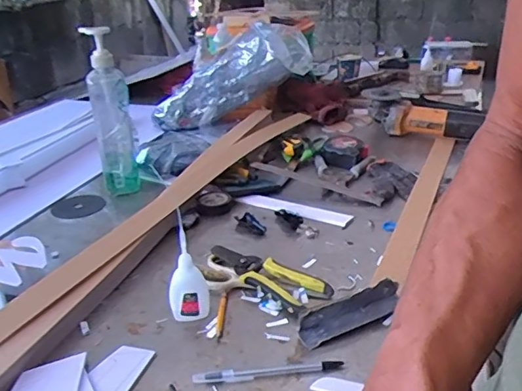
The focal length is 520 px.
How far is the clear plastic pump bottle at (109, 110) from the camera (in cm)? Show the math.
Edges: (96, 27), (127, 193)
Real size across the line of sight ≈ 28.7 cm
Apparent size = √((127 − 96)² + (193 − 27)²) = 169 px
Distance = focal length × real size ÷ apparent size = 520 × 28.7 ÷ 169 = 88.3 cm
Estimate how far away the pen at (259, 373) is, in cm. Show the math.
Edges: (192, 379), (342, 366)
Real size across the line of sight ≈ 15.0 cm
Apparent size = √((342 − 192)² + (379 − 366)²) = 151 px
Distance = focal length × real size ÷ apparent size = 520 × 15.0 ÷ 151 = 51.7 cm
